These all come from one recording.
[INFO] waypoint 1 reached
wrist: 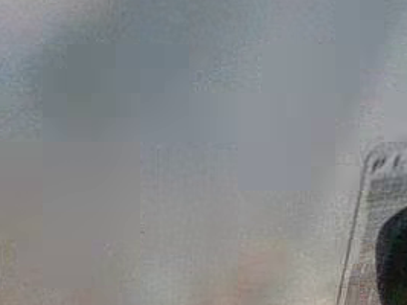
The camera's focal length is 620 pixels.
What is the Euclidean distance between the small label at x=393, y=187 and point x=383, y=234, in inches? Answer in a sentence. A string stretched from the small label at x=393, y=187 to point x=383, y=234 would measure 4.5 inches.
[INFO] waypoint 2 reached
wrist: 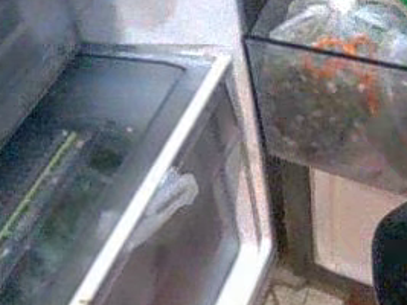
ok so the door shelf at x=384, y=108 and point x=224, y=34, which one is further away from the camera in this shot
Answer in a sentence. From the camera's viewpoint, the farther of the door shelf at x=384, y=108 and point x=224, y=34 is point x=224, y=34.
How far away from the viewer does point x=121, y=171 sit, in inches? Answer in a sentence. The estimated depth of point x=121, y=171 from the camera is 17.8 inches.
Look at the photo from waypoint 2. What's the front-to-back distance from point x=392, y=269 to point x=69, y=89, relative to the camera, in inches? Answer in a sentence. The additional distance from the camera to point x=69, y=89, beyond point x=392, y=269, is 16.6 inches.
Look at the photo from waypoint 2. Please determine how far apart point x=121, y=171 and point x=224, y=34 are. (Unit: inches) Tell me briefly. Going straight from point x=121, y=171 to point x=224, y=34 covers 5.2 inches.
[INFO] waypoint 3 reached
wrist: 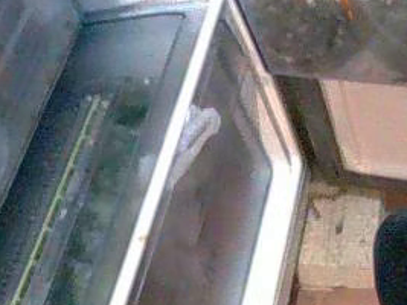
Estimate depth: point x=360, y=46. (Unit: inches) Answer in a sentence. From the viewpoint of this photo, point x=360, y=46 is 14.8 inches away.
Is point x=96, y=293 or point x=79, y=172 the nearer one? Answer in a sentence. In the depth comparison of point x=96, y=293 and point x=79, y=172, the closer one is point x=96, y=293.
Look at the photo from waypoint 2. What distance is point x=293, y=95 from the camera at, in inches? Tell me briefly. The range from the camera to point x=293, y=95 is 13.3 inches.
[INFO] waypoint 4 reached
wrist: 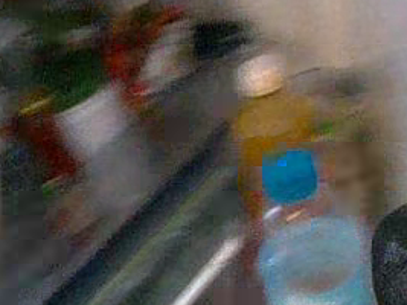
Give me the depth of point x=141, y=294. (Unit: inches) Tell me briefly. Point x=141, y=294 has a depth from the camera of 24.4 inches.
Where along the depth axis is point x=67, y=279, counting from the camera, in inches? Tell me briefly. The depth of point x=67, y=279 is 24.5 inches.
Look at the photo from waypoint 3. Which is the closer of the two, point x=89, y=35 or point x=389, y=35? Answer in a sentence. Of the two, point x=89, y=35 and point x=389, y=35, the one nearest the camera is point x=389, y=35.
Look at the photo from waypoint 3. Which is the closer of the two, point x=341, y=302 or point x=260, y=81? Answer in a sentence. Between point x=341, y=302 and point x=260, y=81, the lens is nearest to point x=260, y=81.
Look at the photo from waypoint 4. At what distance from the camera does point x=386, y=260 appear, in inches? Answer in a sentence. From where the picture was taken, point x=386, y=260 is about 3.8 inches away.
